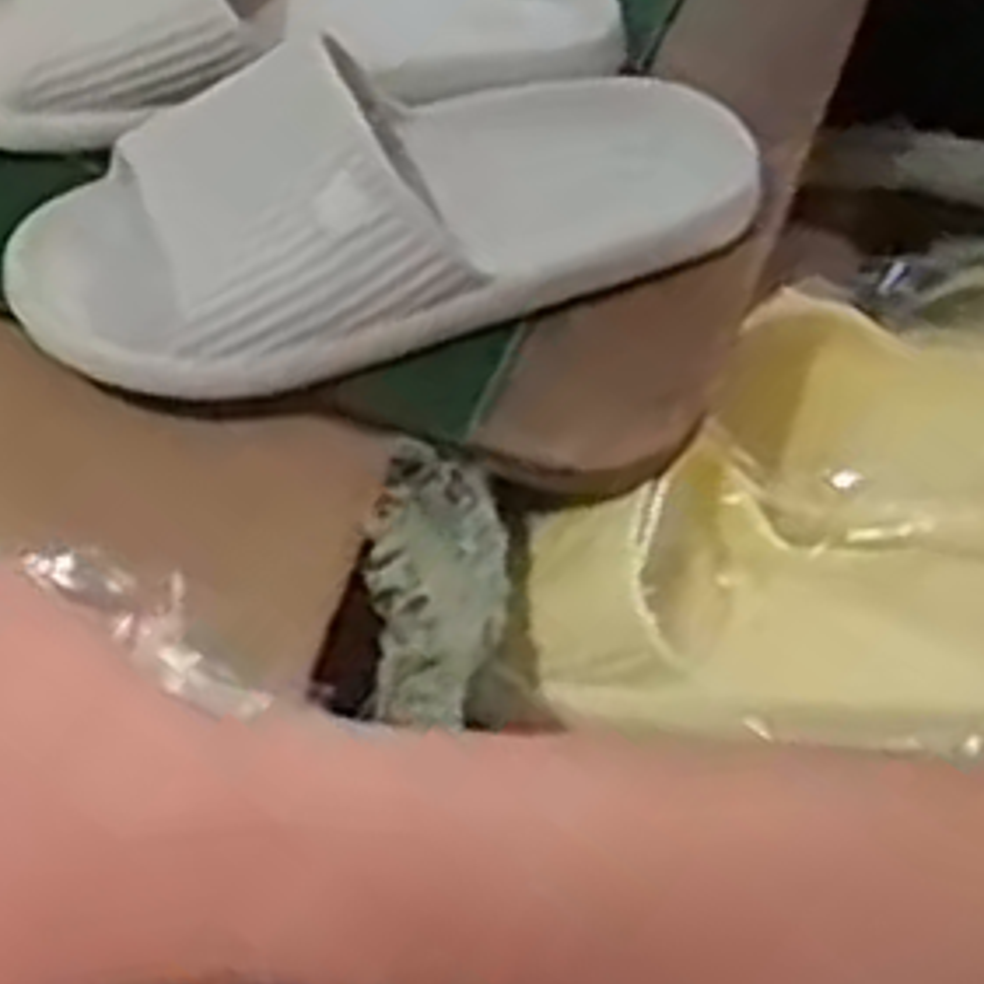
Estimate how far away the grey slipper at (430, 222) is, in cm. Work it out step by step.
Edges: (21, 332), (724, 106)
True span across the line of sight ≈ 25.5 cm
Span in pixels = √((724 − 21)² + (332 − 106)²) = 738 px
Focal length ≈ 2080 px
Depth = focal length × true span / span in pixels = 2080 × 25.5 / 738 = 71.9 cm
